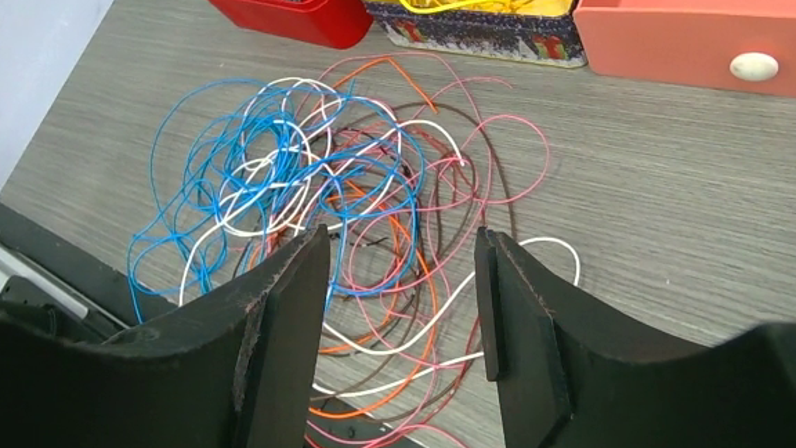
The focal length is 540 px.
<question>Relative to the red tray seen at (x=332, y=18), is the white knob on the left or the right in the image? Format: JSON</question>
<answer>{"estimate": "right"}</answer>
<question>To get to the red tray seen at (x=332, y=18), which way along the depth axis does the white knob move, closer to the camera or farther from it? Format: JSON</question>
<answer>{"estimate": "farther"}</answer>
